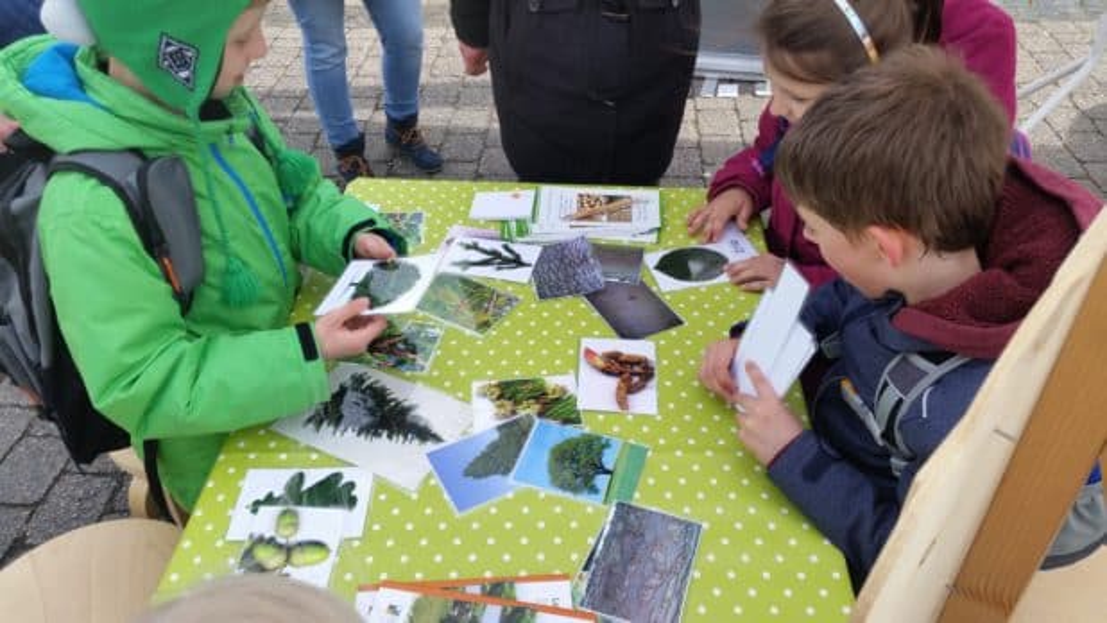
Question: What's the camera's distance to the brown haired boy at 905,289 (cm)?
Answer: 106.1 centimeters.

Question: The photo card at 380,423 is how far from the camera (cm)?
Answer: 112.3 centimeters.

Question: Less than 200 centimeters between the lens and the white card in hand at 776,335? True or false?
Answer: True.

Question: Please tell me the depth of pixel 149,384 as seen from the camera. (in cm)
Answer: 101.8 centimeters.

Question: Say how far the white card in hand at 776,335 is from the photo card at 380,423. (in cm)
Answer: 42.2 centimeters.

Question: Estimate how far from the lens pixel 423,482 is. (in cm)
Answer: 105.3 centimeters.

